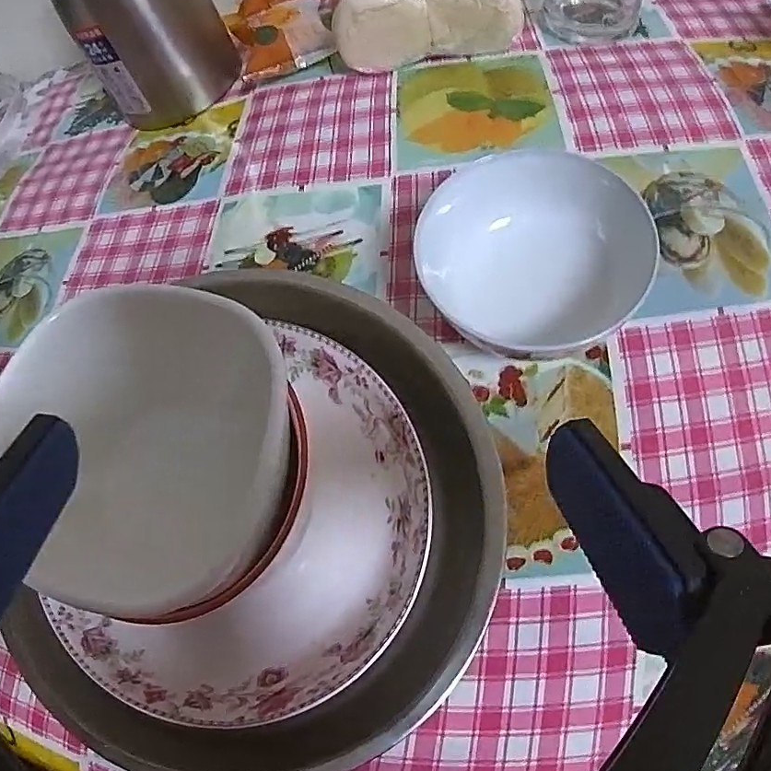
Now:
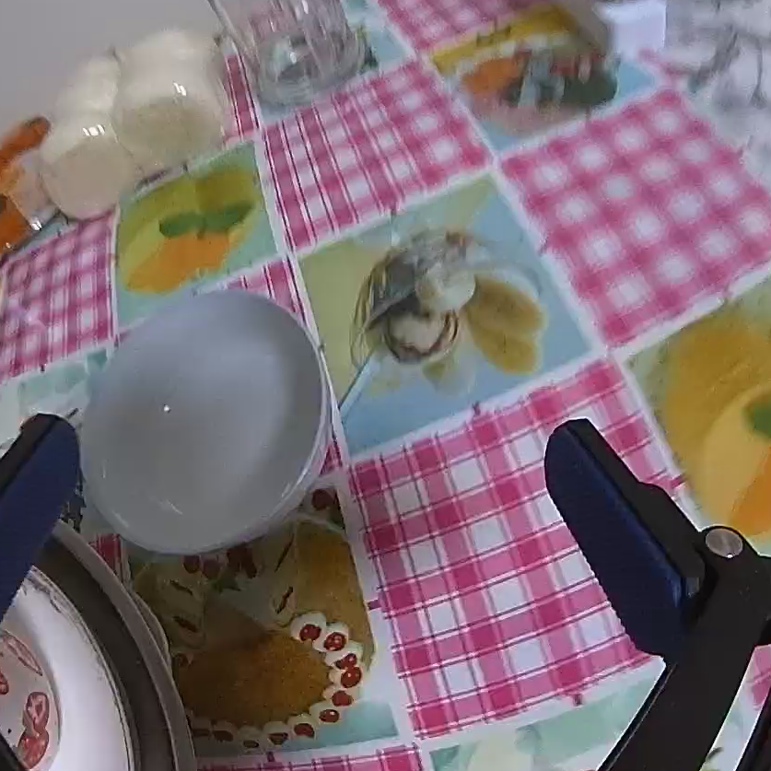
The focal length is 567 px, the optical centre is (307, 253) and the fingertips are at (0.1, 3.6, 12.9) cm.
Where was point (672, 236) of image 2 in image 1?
out of view
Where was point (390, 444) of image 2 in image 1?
[654, 319]
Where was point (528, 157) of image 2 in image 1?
[766, 145]
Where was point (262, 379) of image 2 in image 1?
[580, 235]
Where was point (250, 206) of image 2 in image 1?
[541, 106]
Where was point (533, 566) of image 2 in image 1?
[747, 439]
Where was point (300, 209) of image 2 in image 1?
[588, 122]
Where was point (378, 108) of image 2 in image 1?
[651, 67]
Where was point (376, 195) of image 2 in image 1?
[652, 132]
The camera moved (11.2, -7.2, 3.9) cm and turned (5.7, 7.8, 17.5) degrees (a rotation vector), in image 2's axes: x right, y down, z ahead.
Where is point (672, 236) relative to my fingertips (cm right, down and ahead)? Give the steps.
In image 1: out of view, so can't triangulate
Depth ≈ 22.4 cm
Right of the camera ≈ 17.0 cm
Down from the camera ≈ -0.8 cm
From the fingertips = (right, down, depth) - fingertips = (17.0, -0.8, 22.4) - (0.1, 3.6, 12.9) = (16.9, -4.4, 9.5) cm
If I closed now, would that point be between the fingertips? no
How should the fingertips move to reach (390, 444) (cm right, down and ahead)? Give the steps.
In image 1: (654, 319)
Lens distortion: too large to triangulate
Depth ≈ 22.9 cm
Right of the camera ≈ 3.5 cm
Down from the camera ≈ 8.1 cm
From the fingertips = (right, down, depth) - fingertips = (3.5, 8.1, 22.9) - (0.1, 3.6, 12.9) = (3.4, 4.5, 10.0) cm
If I closed now, would that point be between the fingertips? no
